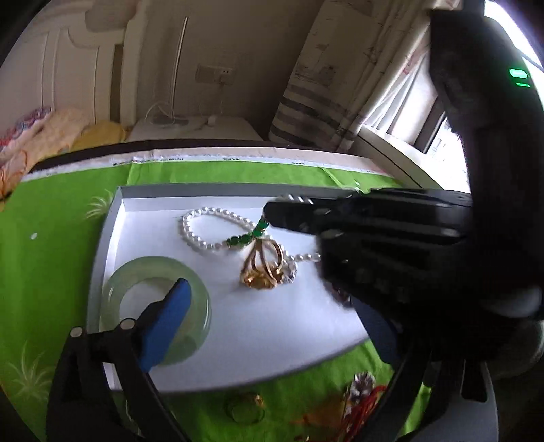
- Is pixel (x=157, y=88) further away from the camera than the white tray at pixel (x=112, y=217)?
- yes
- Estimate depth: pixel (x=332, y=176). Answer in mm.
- 362 mm from the camera.
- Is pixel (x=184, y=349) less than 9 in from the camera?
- yes
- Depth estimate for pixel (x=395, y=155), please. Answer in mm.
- Around 492 mm.
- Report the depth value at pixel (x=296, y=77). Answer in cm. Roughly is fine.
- Pixel (x=296, y=77) sits about 66 cm away.
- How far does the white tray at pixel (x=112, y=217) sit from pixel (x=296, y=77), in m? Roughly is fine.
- Just about 0.80 m.
